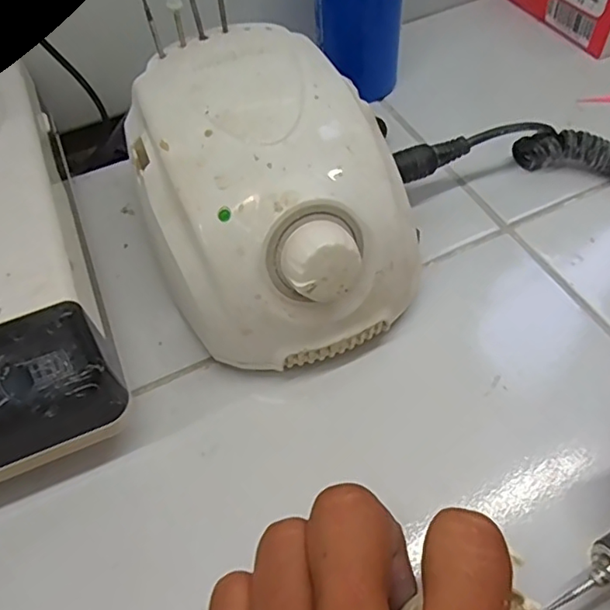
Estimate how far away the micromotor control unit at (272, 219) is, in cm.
24.9
